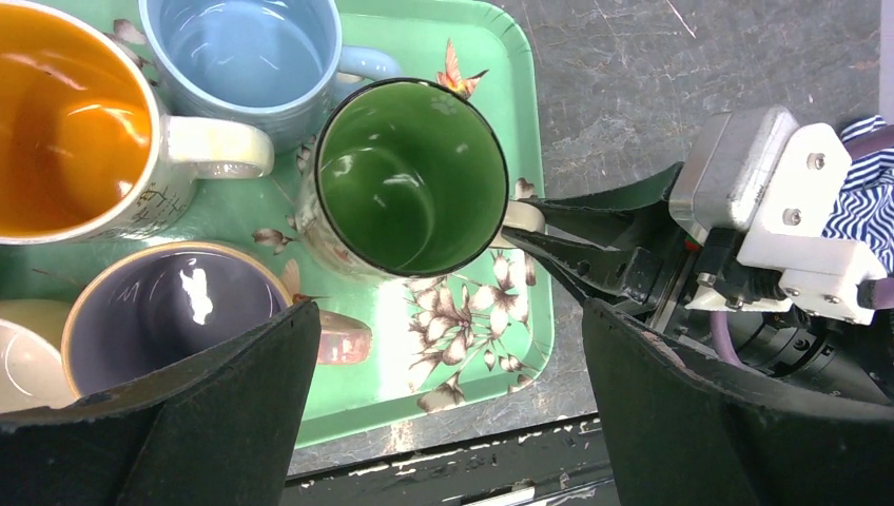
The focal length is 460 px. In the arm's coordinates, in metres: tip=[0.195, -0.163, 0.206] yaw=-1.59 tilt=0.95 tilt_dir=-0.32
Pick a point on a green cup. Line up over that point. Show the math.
Green cup: at (405, 206)
Where the gripper would land: (345, 283)
Offset right in the picture ~ 0.036 m
Offset up in the picture ~ 0.054 m
Picture right, in the arm's axes = (cos(yaw), sin(yaw)) = (cos(-1.59), sin(-1.59)) = (-0.019, -1.000)
Picture up, in the arm's axes = (-sin(yaw), cos(yaw)) = (1.000, -0.019)
Move = offset right * picture right + offset up * picture up = 0.036 * (-0.019, -1.000) + 0.054 * (1.000, -0.019) = (0.053, -0.037) m
Target = tip + move = (0.195, -0.163) + (0.053, -0.037) = (0.248, -0.200) m
Length of the move = sqrt(0.053**2 + (-0.037)**2) = 0.065 m
Lined up before the move (within 0.02 m)? 0.065 >= 0.02, so no
